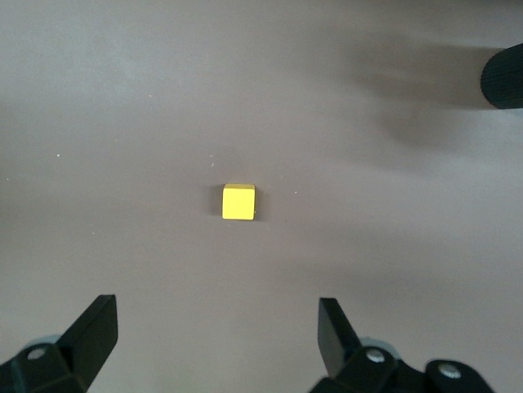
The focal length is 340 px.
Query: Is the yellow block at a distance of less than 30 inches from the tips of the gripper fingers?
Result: yes
